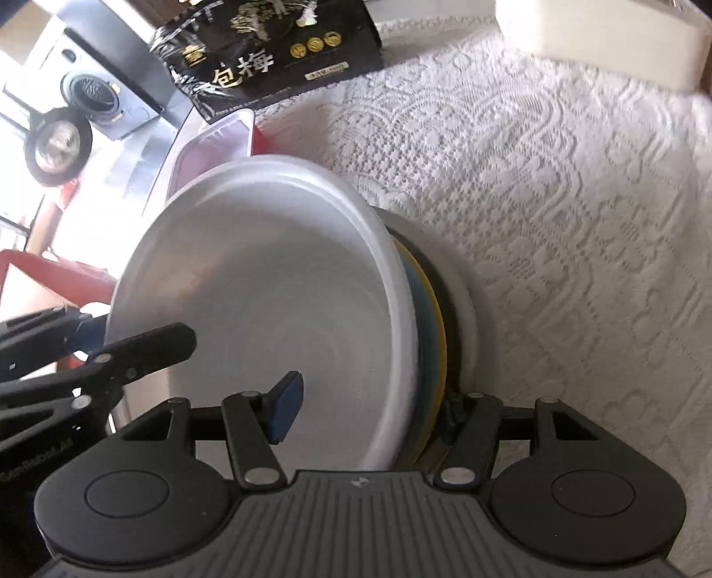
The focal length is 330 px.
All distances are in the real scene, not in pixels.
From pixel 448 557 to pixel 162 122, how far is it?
6.246 ft

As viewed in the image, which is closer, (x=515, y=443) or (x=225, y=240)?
(x=225, y=240)

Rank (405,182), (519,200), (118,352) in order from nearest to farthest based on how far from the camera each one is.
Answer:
(118,352) → (519,200) → (405,182)

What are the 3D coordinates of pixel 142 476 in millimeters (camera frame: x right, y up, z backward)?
(-43, -35, -48)

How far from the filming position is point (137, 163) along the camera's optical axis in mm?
1280

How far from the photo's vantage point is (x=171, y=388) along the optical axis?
141mm

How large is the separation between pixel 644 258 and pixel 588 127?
123mm

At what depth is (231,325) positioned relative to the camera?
155 mm

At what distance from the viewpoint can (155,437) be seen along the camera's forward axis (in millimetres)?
69

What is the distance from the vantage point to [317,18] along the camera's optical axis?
23.6cm

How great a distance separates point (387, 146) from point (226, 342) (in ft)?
0.682

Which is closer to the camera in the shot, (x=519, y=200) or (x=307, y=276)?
(x=307, y=276)

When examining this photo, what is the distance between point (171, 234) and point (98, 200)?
1985 mm

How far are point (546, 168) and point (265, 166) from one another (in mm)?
212

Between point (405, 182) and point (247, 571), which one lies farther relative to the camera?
point (405, 182)

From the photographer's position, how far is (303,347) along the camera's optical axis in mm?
143

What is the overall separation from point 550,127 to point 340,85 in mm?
222

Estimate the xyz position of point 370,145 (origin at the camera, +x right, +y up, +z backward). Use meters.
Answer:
(0.008, 0.137, -0.270)

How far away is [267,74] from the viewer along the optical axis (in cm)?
29.0

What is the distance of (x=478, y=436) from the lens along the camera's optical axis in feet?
0.229

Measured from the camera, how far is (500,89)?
24.2 centimetres

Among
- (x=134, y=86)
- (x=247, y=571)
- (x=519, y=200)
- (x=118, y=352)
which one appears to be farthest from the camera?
(x=134, y=86)

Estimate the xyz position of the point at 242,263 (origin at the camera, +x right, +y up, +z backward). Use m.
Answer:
(-0.055, 0.017, -0.146)
